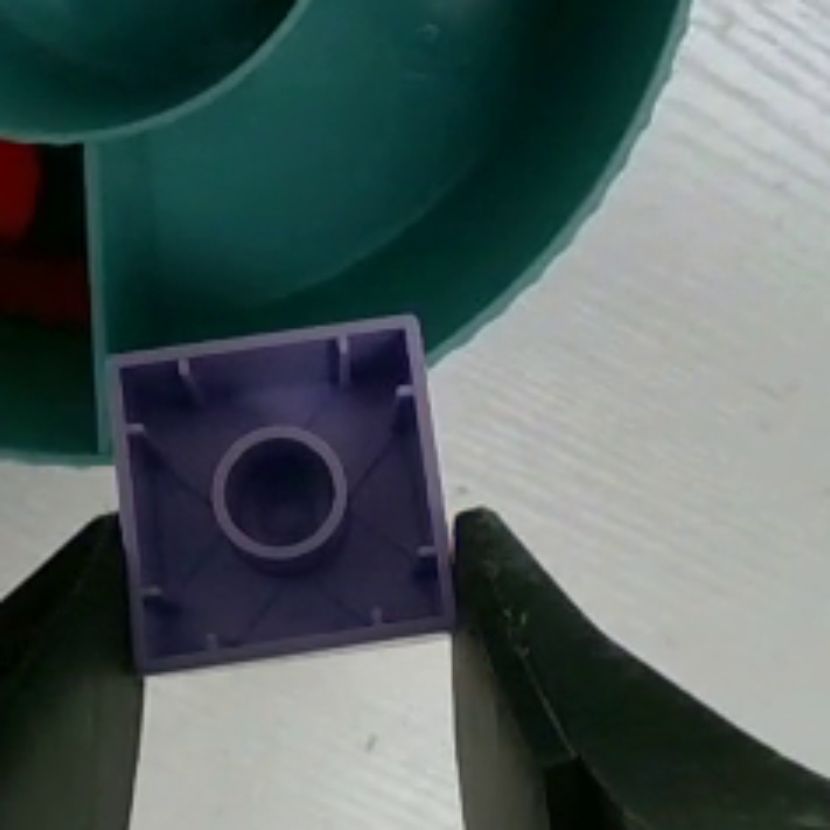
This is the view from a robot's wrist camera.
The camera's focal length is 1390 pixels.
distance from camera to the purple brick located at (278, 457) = 0.150 m.
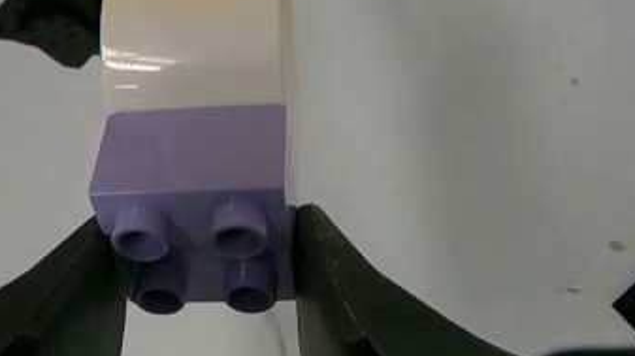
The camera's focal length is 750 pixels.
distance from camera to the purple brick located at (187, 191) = 0.117 m.
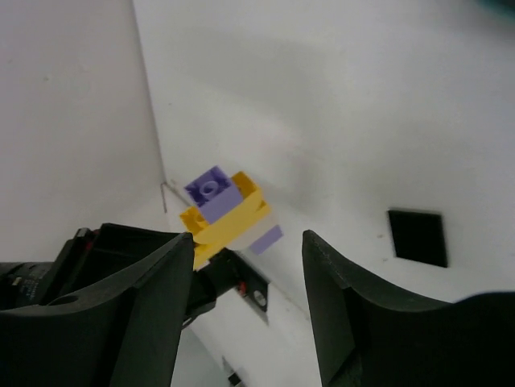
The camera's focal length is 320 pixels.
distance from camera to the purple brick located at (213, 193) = 0.230 m.
